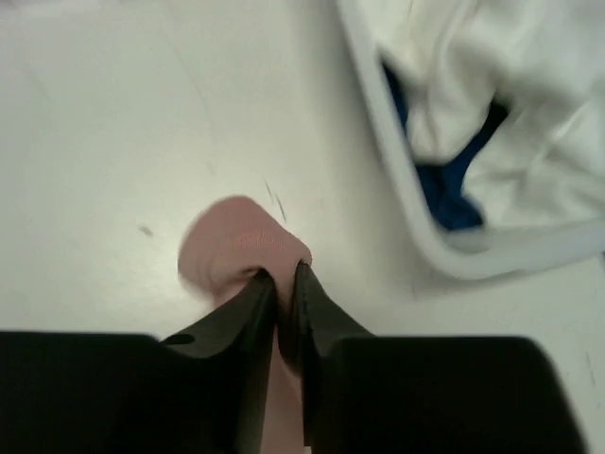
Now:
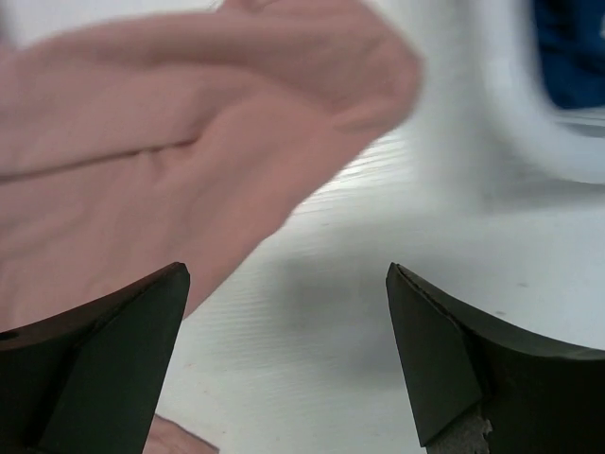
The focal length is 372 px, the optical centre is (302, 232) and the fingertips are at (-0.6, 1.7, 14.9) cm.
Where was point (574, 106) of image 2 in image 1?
[454, 230]
